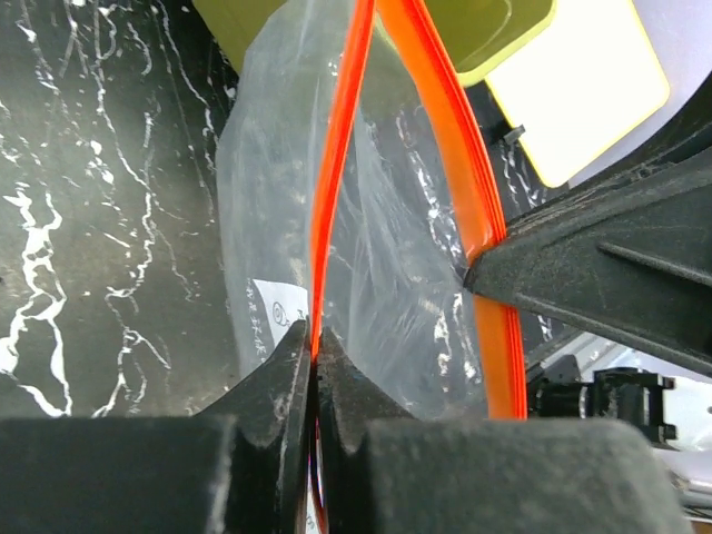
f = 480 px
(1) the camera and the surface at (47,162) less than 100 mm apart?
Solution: no
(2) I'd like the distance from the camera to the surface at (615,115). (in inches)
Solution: I'd estimate 25.9 in.
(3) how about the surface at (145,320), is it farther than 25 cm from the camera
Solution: yes
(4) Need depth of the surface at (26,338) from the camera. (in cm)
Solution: Around 27.3 cm.
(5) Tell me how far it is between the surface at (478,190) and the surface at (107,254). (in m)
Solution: Around 0.264 m.
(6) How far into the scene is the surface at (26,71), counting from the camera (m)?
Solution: About 0.296 m.
